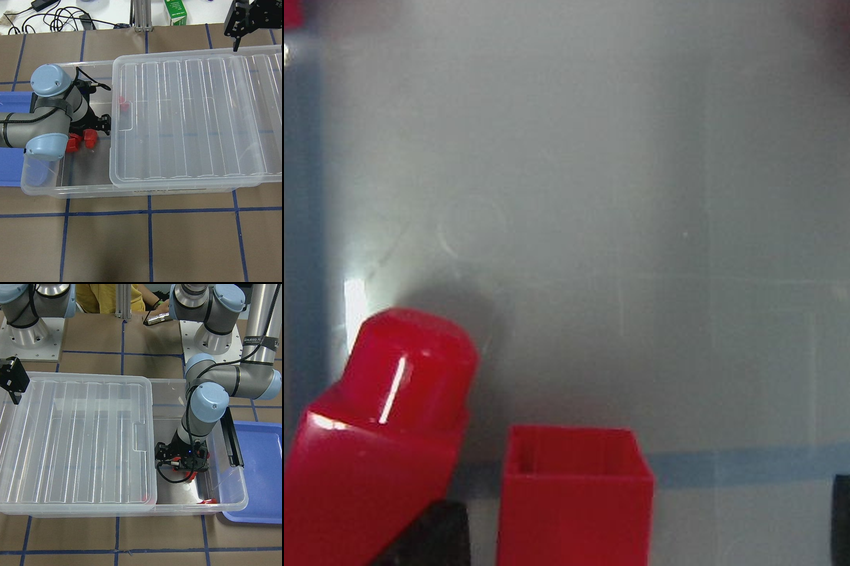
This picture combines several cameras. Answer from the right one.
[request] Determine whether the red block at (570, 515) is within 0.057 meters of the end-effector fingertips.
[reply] yes
